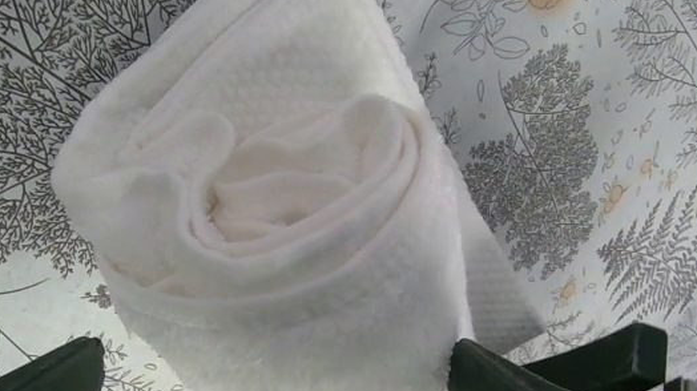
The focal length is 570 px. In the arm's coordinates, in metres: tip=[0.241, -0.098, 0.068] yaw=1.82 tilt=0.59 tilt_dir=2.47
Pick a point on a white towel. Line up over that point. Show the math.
White towel: pixel (258, 185)
Spot straight below the gripper: (273, 351)
Error right in the picture ≈ 0.003 m
Error up in the picture ≈ 0.040 m
Picture right, in the arm's axes = (cos(yaw), sin(yaw)) = (cos(1.82), sin(1.82)) = (-0.247, 0.969)
Picture up, in the arm's axes = (-sin(yaw), cos(yaw)) = (-0.969, -0.247)
Move = error right × picture right + error up × picture up = 0.003 × (-0.247, 0.969) + 0.040 × (-0.969, -0.247) = (-0.040, -0.007) m
Goal = tip + move = (0.241, -0.098) + (-0.040, -0.007) = (0.201, -0.105) m
Distance to move = √((-0.040)² + (-0.007)²) = 0.041 m
Already lined up (within 0.02 m)? 0.041 ≥ 0.02, so no
